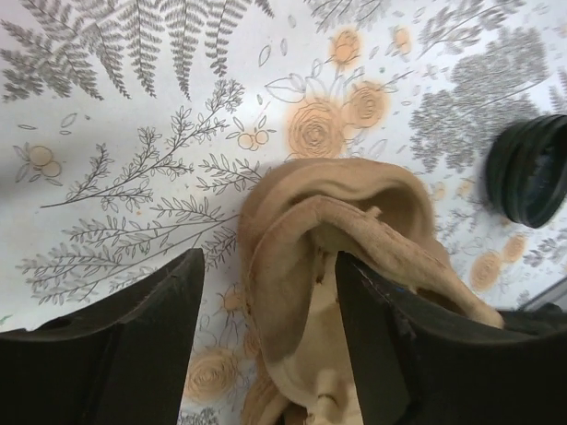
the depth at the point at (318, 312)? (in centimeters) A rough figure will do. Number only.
19
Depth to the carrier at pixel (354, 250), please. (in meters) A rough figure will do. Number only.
0.15
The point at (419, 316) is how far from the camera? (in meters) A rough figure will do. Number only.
0.08
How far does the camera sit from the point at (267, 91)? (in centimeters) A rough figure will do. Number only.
21
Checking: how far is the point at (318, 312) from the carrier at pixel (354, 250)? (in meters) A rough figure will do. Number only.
0.06
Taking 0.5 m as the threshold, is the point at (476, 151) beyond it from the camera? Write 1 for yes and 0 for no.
0
